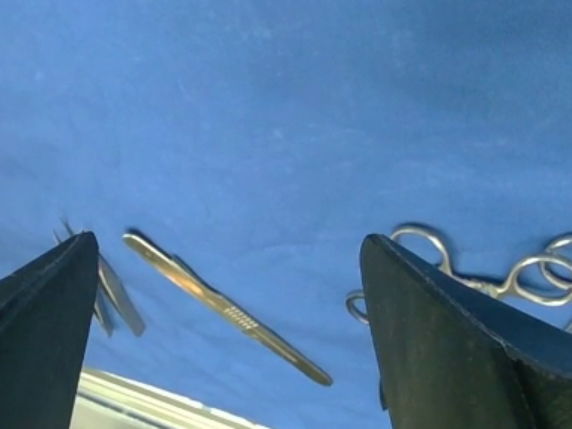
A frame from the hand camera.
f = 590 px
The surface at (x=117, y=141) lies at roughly 26.8 cm from the camera.
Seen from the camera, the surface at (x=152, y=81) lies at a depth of 23.1 cm.
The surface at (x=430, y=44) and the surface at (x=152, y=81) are 11.1 cm apart.
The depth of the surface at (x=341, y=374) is 35.9 cm.
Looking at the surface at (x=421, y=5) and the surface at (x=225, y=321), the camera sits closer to the surface at (x=421, y=5).
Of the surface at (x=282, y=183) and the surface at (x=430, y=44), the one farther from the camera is the surface at (x=282, y=183).
